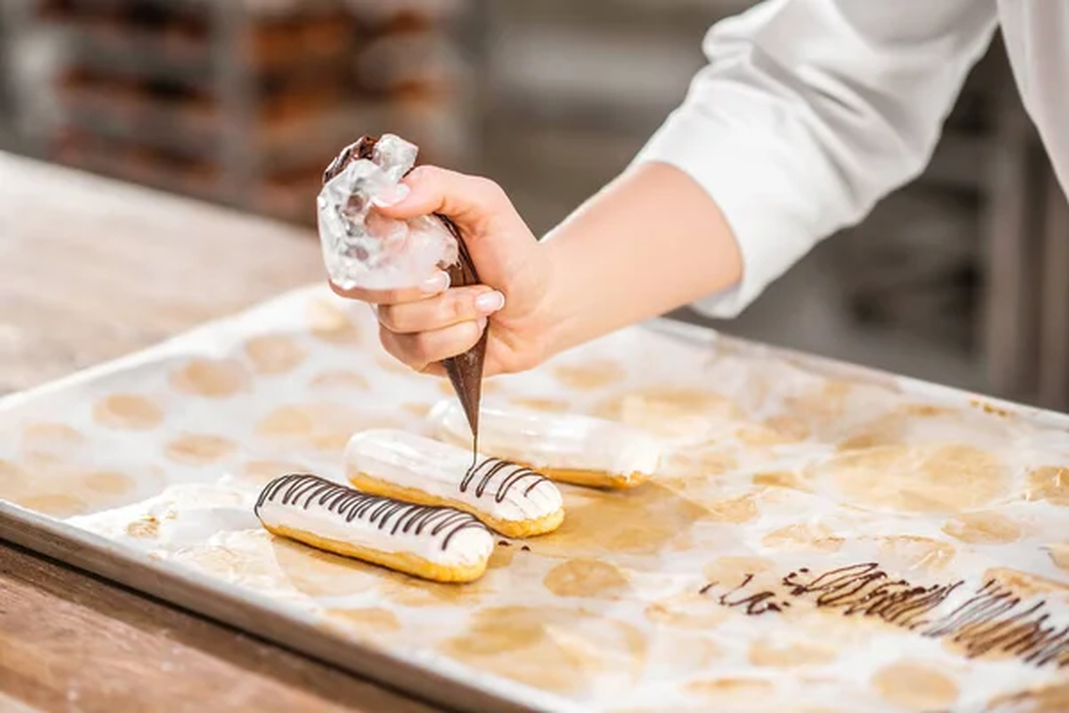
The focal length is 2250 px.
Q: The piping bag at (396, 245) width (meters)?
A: Somewhere near 0.067 m.
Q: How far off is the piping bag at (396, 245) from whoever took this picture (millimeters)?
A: Roughly 1147 mm.
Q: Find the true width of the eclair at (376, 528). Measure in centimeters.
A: About 3.4 cm, judging by the image.
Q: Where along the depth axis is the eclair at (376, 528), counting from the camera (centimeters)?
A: It's about 117.4 cm away.
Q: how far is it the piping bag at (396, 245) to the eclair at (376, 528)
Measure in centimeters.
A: Approximately 15.0 cm.
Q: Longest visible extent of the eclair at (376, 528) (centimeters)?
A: Around 12.5 cm, longest side.
